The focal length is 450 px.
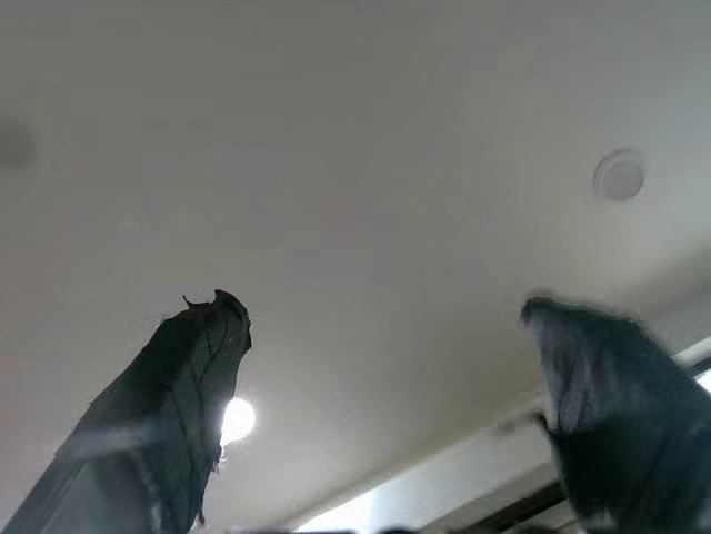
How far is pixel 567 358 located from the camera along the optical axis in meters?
0.085

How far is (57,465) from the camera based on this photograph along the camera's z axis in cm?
6.0

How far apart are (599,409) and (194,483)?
66 millimetres

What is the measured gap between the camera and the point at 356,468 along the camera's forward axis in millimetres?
815

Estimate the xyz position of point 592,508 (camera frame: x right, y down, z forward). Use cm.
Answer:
(3.8, 3.9, 7.4)

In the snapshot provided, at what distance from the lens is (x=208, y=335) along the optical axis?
80 millimetres

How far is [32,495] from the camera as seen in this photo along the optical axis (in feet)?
0.193

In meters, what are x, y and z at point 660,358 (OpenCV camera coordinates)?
(0.046, 0.014, 0.071)

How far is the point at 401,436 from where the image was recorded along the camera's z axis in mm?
801

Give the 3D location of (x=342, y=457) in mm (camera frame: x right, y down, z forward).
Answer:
(-32, 333, 803)

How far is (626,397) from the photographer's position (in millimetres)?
69

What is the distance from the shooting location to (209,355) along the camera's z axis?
0.265 feet

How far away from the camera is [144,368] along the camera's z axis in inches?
2.72

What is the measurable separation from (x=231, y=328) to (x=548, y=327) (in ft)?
0.212

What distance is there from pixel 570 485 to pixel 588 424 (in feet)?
0.040
